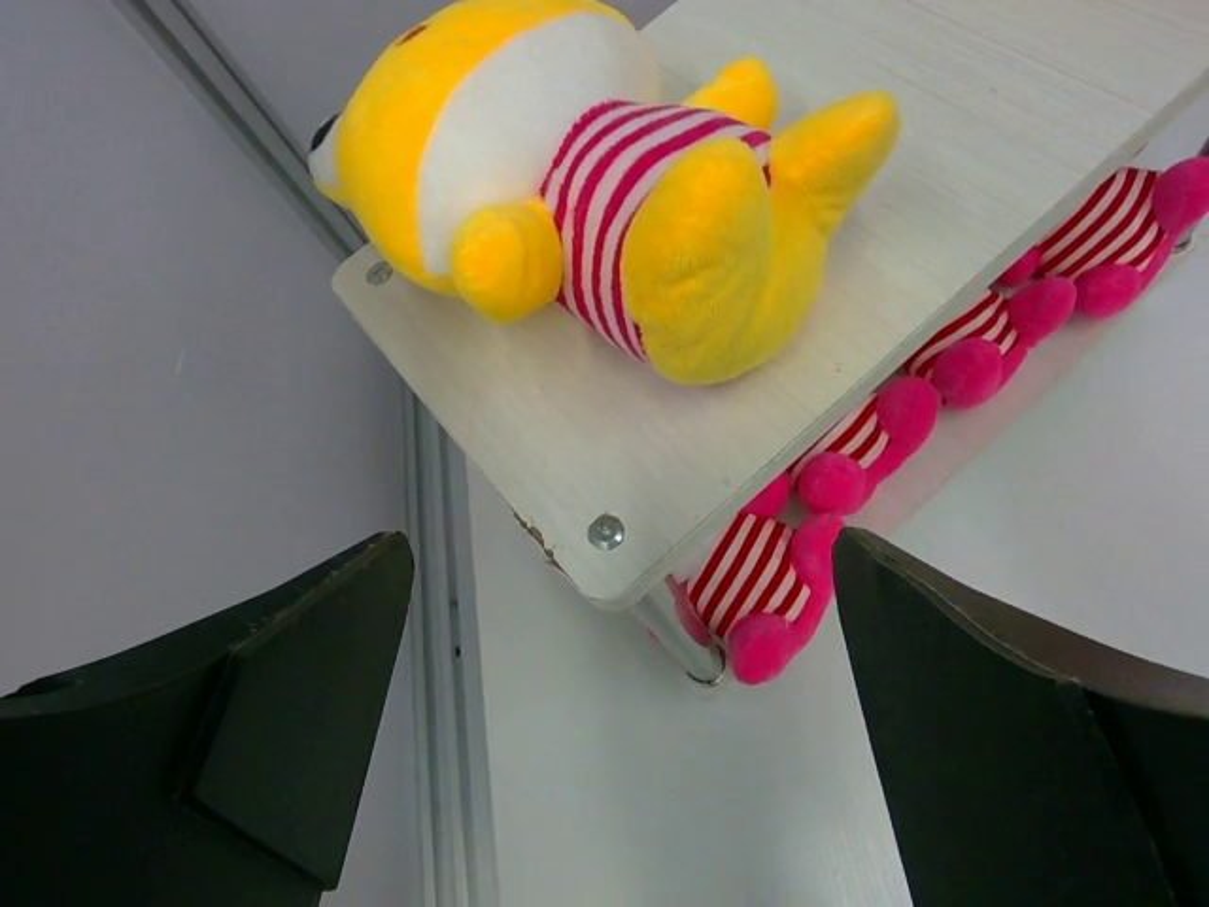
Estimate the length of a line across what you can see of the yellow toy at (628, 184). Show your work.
Physical span ≈ 16.3 cm
Edge pixels: (356, 91), (824, 252)
Apparent span = sqrt((824 - 356)^2 + (252 - 91)^2) = 495 px
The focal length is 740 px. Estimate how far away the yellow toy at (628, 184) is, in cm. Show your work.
Depth = focal length * physical span / apparent span = 740 * 16.3 / 495 = 24.4 cm
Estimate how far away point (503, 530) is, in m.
0.644
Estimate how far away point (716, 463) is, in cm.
24.4
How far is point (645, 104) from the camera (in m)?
0.240
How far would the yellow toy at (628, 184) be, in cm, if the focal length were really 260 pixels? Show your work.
Depth = focal length * physical span / apparent span = 260 * 16.3 / 495 = 8.6 cm
